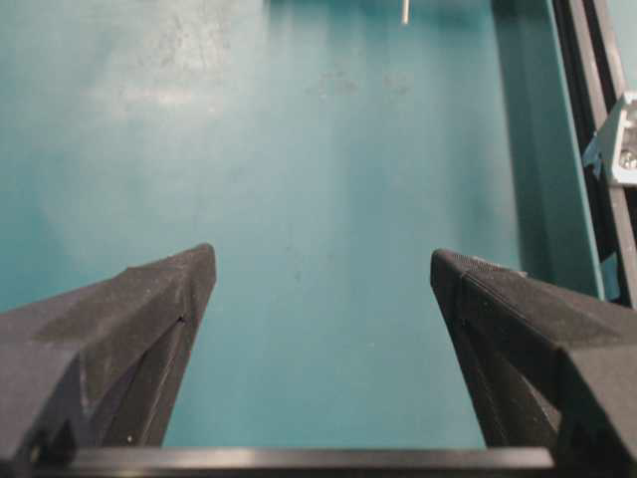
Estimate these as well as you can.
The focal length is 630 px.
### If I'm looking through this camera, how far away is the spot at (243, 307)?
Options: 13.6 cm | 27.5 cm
27.5 cm

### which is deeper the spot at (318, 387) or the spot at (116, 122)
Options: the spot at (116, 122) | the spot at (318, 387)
the spot at (116, 122)

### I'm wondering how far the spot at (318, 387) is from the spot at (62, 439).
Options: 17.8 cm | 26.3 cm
17.8 cm

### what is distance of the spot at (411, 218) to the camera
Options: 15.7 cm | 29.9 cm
29.9 cm

